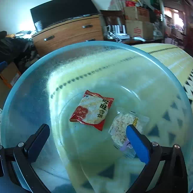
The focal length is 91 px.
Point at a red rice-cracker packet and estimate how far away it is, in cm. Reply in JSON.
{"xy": [92, 110], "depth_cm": 19.8}
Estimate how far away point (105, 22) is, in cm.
100.0
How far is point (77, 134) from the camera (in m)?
0.198
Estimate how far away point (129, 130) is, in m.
0.095
